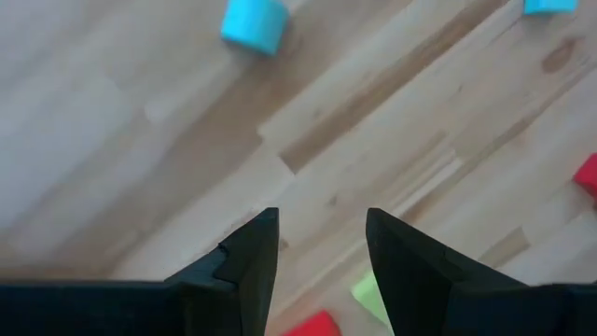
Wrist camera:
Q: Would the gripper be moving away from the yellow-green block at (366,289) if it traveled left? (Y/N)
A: Y
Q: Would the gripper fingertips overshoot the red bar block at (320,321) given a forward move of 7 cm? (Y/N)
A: N
